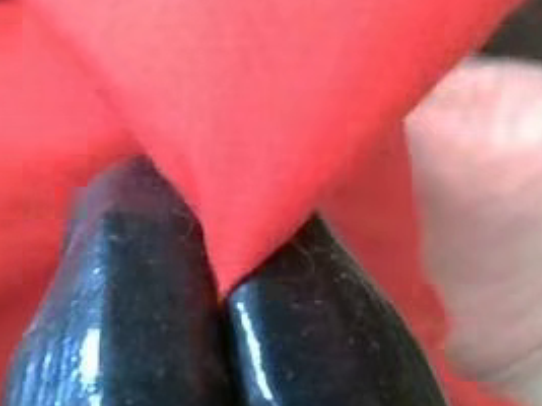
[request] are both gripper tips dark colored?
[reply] Yes, both tips are a shiny black.
[request] I want to know how far the spot at pixel <293, 1> is from the camera. Answer in inches.
[reply] 2.8in
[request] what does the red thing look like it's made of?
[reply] thin woven fabric
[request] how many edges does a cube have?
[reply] A cube has 12 edges.
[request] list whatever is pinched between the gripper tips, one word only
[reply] Cloth
